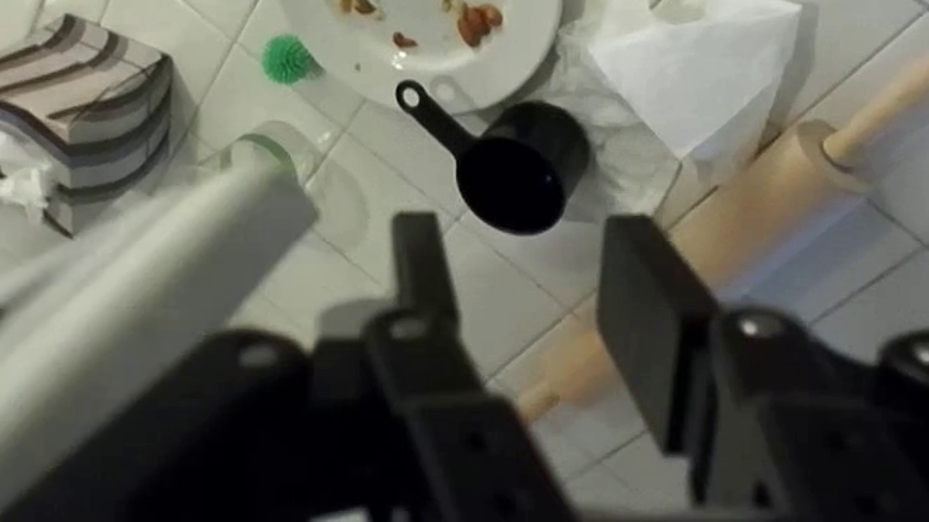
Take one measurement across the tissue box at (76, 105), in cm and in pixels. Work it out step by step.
Real size ≈ 14.4 cm
Opposite edges: (27, 43), (137, 182)
Size in pixels = sqrt((137 - 27)^2 + (182 - 43)^2) = 177 px
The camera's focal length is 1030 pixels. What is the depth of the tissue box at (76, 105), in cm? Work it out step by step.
Depth = focal length * real size / size in pixels = 1030 * 14.4 / 177 = 83.8 cm
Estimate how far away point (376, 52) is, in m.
0.74
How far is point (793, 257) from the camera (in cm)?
68.3
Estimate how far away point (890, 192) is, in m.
0.63
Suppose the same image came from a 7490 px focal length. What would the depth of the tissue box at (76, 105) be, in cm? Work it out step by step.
Depth = focal length * real size / size in pixels = 7490 * 14.4 / 177 = 609.4 cm
